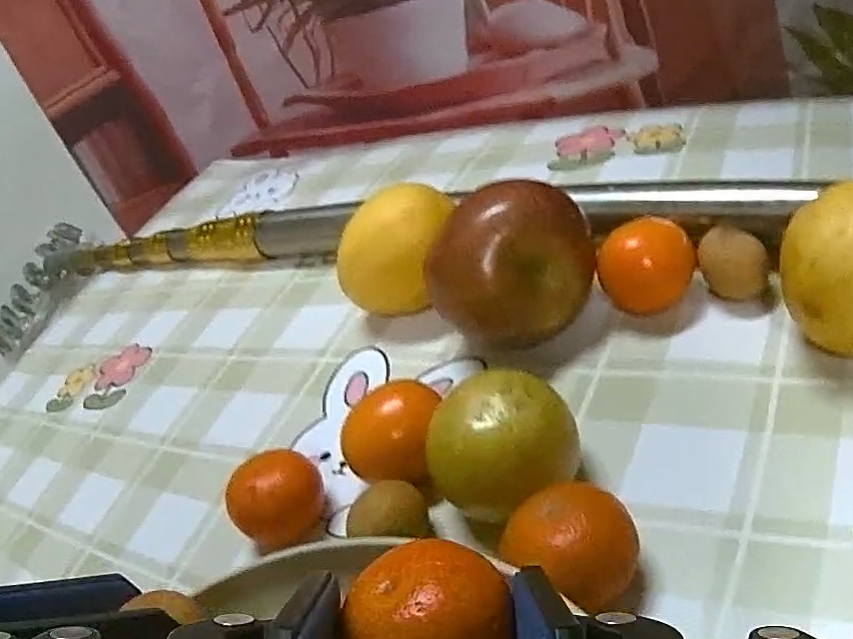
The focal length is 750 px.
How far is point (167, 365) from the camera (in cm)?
39.8
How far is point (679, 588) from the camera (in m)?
0.196
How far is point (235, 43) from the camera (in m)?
0.685
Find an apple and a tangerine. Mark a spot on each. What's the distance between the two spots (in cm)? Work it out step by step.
Apple: pixel (511, 265), depth ≈ 26.1 cm
Tangerine: pixel (645, 261), depth ≈ 26.1 cm
Offset across the image ≈ 5.0 cm
Depth offset = 26.1 - 26.1 = 0.0 cm
Straight-line distance = sqrt(offset across the image^2 + depth offset^2) = sqrt(5.0^2 + 0.0^2) = 5.0 cm
